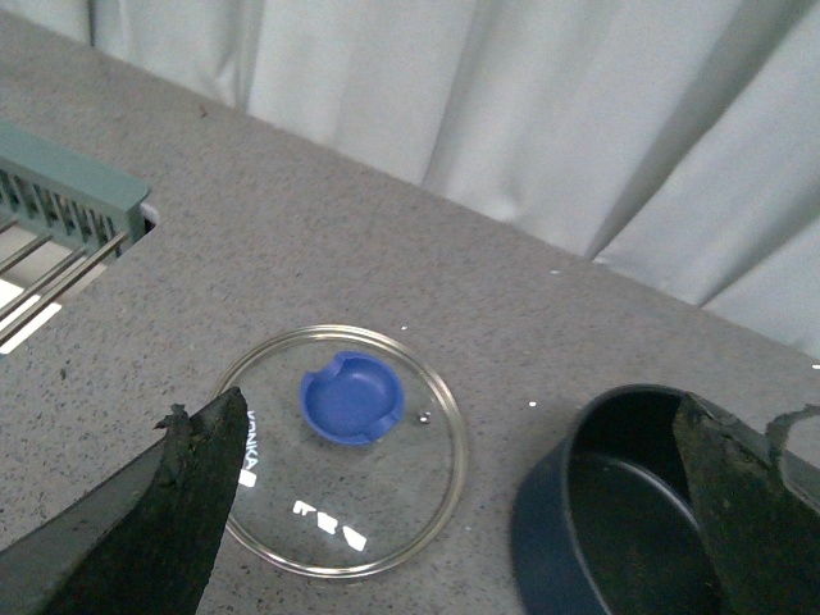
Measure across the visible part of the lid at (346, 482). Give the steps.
True span ≈ 17.1 cm
Endpoints: (333, 325), (354, 577)
Span in the image = √((354 - 333)² + (577 - 325)²) = 253 px
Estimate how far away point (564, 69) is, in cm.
42.2
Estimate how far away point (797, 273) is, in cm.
46.4
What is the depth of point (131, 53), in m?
0.542
